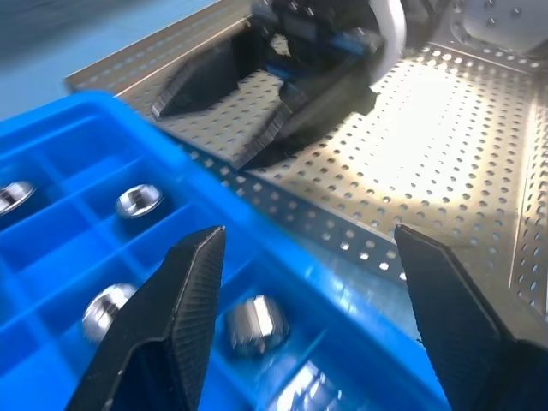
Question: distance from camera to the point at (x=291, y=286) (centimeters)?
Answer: 17.4cm.

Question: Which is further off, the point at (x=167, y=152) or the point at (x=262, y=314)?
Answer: The point at (x=167, y=152).

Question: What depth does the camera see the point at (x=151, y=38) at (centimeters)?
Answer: 38.1cm.

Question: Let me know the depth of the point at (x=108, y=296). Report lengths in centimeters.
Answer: 18.1cm.

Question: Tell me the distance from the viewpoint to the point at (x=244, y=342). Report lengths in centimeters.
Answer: 17.2cm.

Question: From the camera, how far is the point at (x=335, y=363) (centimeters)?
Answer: 17.9cm.

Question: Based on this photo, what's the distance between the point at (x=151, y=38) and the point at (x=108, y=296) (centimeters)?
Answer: 32.1cm.

